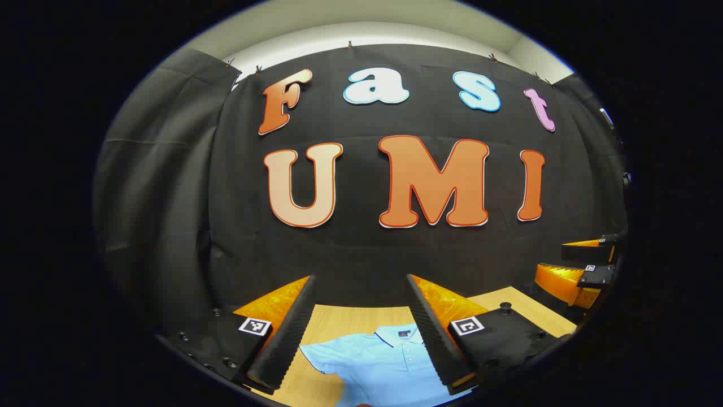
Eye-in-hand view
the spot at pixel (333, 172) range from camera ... 0.58 m
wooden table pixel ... (334, 320)
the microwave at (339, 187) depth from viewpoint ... not found
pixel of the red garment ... no red garment visible
